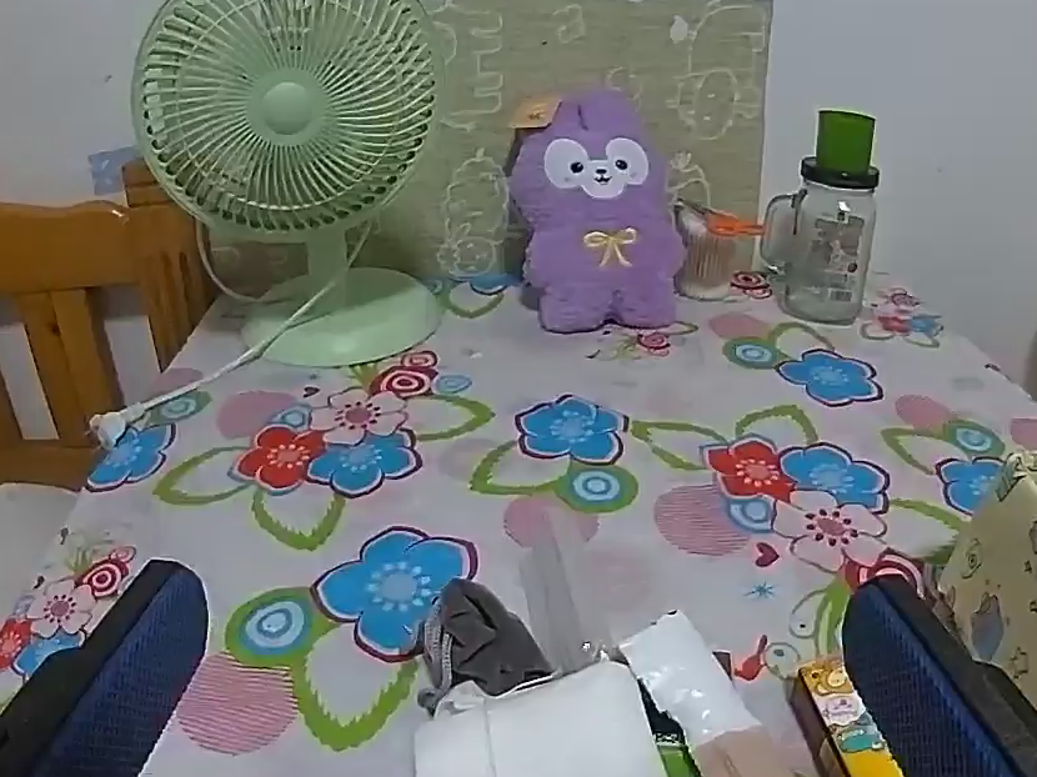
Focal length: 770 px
What's the range from the camera to the yellow cartoon-print fabric box at (1028, 595) in m? Roughly is fine. Just the number. 0.26
How wide do my fingers need to spread to hold the purple plush in m? Roughly is fine. Just the number. 0.12
If you stretched a string from the green lid at (841, 131) straight to the yellow cartoon-print fabric box at (1028, 595), how long would it be in m? Roughly is fine. Just the number. 0.45
Of the green desk fan and the purple plush, which lies nearer to the camera? green desk fan
